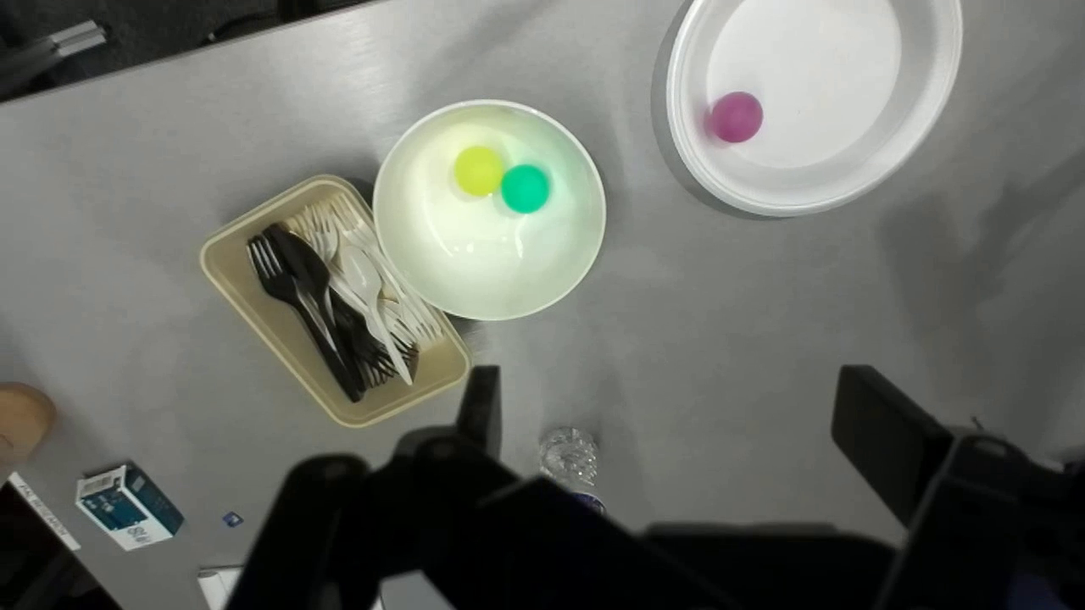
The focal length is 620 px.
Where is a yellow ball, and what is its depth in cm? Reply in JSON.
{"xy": [479, 169], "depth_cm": 49.4}
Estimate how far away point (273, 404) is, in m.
0.640
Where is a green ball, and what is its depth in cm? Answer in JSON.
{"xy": [525, 188], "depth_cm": 49.8}
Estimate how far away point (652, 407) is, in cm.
66.5
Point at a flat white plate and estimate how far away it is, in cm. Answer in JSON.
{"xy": [789, 202], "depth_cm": 53.6}
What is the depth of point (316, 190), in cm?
49.3
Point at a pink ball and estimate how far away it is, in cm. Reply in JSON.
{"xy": [735, 118], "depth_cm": 48.6}
